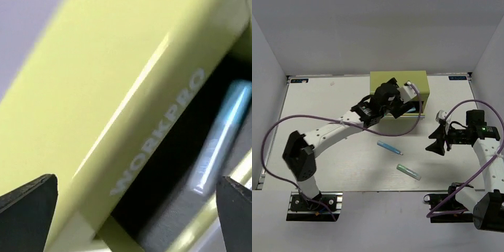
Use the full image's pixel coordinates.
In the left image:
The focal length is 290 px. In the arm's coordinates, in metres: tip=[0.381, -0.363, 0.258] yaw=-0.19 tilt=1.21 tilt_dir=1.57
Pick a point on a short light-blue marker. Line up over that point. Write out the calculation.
Short light-blue marker: at (222, 136)
Spot straight below the gripper: (228, 212)
Gap right in the image ~ 0.019 m (measured in the arm's xy plane; from this camera angle, the point appears left of the landing spot)
Gap up in the image ~ 0.065 m
Image right, in the arm's axes = (cos(yaw), sin(yaw)) = (cos(-0.19), sin(-0.19)) = (0.982, -0.189)
Image up, in the arm's axes = (-sin(yaw), cos(yaw)) = (0.189, 0.982)
Move = gap right * image right + gap up * image up = 0.019 * (0.982, -0.189) + 0.065 * (0.189, 0.982) = (0.031, 0.060) m
New position = tip + move = (0.381, -0.363) + (0.031, 0.060) = (0.412, -0.303) m
Length of the move = sqrt(0.031**2 + 0.060**2) = 0.068 m
Lined up before the move (within 0.02 m)? 0.068 >= 0.02, so no
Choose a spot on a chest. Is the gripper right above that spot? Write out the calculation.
Chest: at (100, 82)
Spot straight below the gripper: (228, 212)
Gap right in the image ~ -0.052 m
Gap up in the image ~ 0.089 m
Image right, in the arm's axes = (cos(yaw), sin(yaw)) = (cos(-0.19), sin(-0.19)) = (0.982, -0.189)
Image up, in the arm's axes = (-sin(yaw), cos(yaw)) = (0.189, 0.982)
Move = gap right * image right + gap up * image up = -0.052 * (0.982, -0.189) + 0.089 * (0.189, 0.982) = (-0.034, 0.097) m
New position = tip + move = (0.381, -0.363) + (-0.034, 0.097) = (0.347, -0.266) m
Length of the move = sqrt((-0.034)**2 + 0.097**2) = 0.103 m
Lined up (within 0.02 m)? 0.103 >= 0.02, so no
